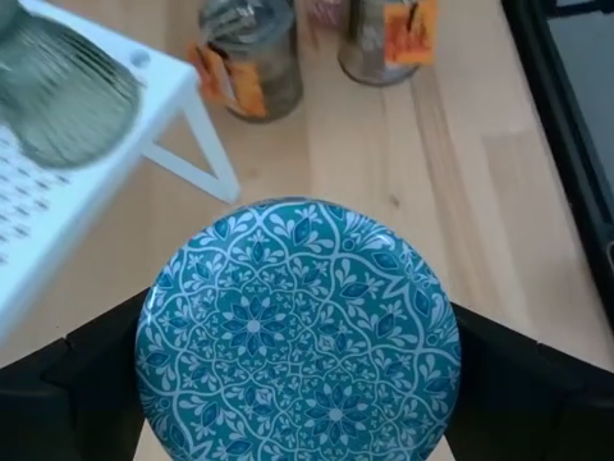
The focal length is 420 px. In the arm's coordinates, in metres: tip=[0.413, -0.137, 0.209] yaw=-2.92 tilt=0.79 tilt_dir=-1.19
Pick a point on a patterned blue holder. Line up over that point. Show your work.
Patterned blue holder: at (297, 328)
Spot straight below the gripper: (284, 307)
Offset right in the picture ≈ 0.004 m
Offset up in the picture ≈ -0.012 m
Picture right, in the arm's axes = (cos(yaw), sin(yaw)) = (cos(-2.92), sin(-2.92)) = (-0.976, -0.220)
Picture up, in the arm's axes = (-sin(yaw), cos(yaw)) = (0.220, -0.976)
Move = offset right × picture right + offset up × picture up = 0.004 × (-0.976, -0.220) + (-0.012) × (0.220, -0.976) = (-0.007, 0.011) m
Target = tip + move = (0.413, -0.137) + (-0.007, 0.011) = (0.406, -0.126) m
Length of the move = √((-0.007)² + 0.011²) = 0.013 m
Lined up to begin with (within 0.02 m)? 0.013 < 0.02, so yes
